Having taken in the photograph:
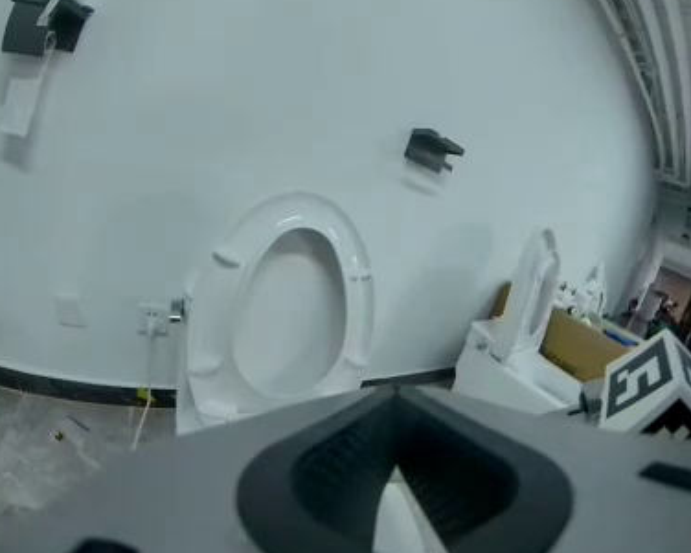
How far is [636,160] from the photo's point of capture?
1.777m

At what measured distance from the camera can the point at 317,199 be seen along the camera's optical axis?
19.93 inches

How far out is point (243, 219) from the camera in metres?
0.456

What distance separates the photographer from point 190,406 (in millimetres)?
503

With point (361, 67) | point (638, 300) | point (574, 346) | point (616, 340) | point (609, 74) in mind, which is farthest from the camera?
point (638, 300)

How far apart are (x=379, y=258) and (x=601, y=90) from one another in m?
2.006

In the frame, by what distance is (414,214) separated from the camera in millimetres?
975

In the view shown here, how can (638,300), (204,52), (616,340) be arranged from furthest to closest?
(638,300) > (616,340) > (204,52)

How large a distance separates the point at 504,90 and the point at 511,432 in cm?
131.1

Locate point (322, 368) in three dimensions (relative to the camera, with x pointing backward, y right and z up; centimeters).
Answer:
(-57.4, -5.0, -19.1)

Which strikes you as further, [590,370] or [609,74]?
[609,74]

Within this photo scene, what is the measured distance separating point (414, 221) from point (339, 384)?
0.648 metres

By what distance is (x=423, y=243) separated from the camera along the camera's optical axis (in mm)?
1049

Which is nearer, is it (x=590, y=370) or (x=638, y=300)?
(x=590, y=370)

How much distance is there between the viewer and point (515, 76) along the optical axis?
87.4cm

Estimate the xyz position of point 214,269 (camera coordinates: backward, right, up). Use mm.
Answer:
(-449, -216, 10)

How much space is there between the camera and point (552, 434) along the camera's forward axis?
0.062 meters

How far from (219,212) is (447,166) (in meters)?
0.727

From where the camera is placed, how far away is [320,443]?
73 mm

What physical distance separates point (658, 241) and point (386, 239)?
5.685 m

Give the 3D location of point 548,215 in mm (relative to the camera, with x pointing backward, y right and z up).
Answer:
(-1348, 1203, 353)

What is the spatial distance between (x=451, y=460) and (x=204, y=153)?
2.600 feet

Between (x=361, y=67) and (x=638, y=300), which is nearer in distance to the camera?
(x=361, y=67)
